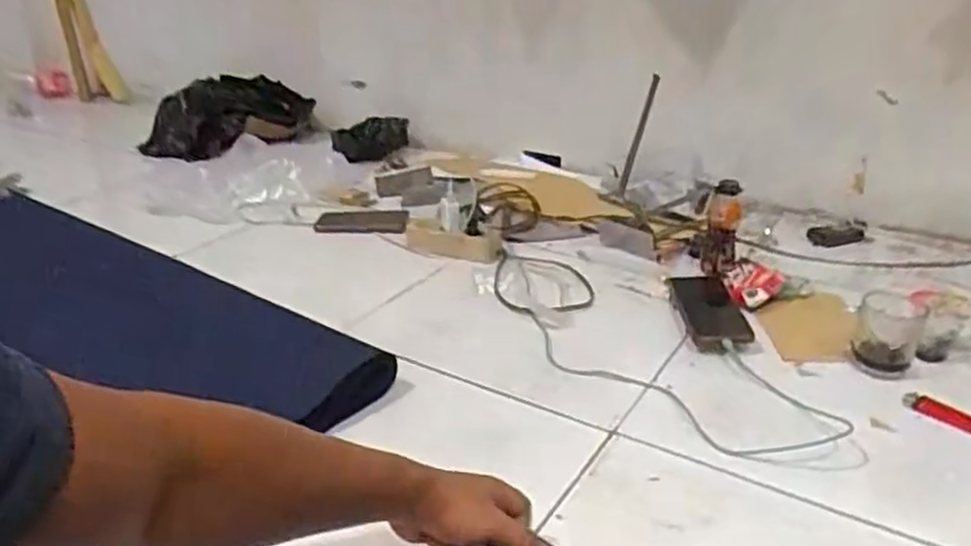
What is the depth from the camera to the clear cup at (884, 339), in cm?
91.5
